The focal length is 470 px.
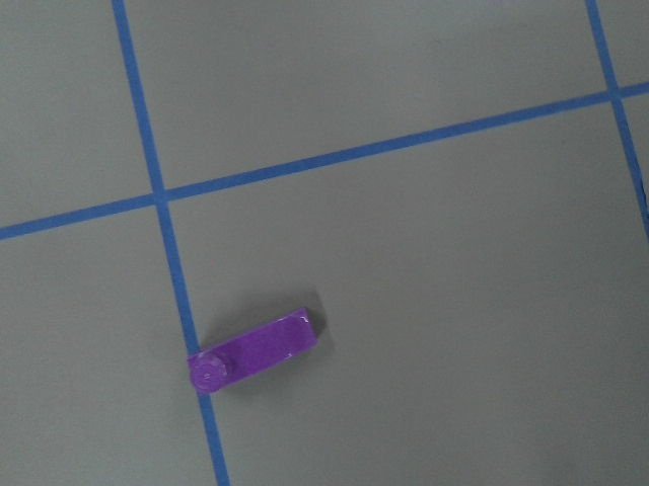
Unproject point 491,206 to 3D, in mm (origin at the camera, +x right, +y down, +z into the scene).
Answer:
(133, -32, 377)

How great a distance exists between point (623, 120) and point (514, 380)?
23.0 cm

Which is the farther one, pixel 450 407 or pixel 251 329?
pixel 450 407

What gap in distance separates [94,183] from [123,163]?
0.086 feet

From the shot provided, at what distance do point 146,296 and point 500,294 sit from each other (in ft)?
0.91

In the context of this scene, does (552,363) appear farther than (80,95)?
Yes

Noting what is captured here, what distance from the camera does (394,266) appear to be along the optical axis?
1.221ft

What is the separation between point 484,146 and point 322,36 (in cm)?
15.4

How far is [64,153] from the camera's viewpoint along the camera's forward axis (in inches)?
13.99

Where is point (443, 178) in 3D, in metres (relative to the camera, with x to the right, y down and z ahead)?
(0.094, -0.053, 0.375)

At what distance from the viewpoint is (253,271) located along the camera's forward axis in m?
0.36

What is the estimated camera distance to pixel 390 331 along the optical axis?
0.37 metres

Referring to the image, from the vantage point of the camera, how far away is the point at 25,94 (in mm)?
353

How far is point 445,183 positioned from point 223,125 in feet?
0.59

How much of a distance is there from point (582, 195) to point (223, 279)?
0.29m

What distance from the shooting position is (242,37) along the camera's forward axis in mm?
364

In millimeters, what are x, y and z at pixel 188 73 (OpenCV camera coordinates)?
(-105, -132, 361)

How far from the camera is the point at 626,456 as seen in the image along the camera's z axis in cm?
38.6

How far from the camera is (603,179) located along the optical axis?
0.38 m

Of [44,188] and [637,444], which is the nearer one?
[44,188]

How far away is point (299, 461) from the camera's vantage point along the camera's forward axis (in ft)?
1.21
